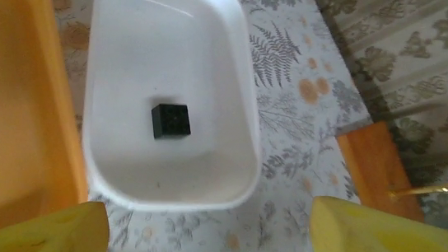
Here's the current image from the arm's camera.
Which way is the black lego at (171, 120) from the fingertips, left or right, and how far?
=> left 1.3 in
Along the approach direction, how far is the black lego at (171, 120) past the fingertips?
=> 7.9 in
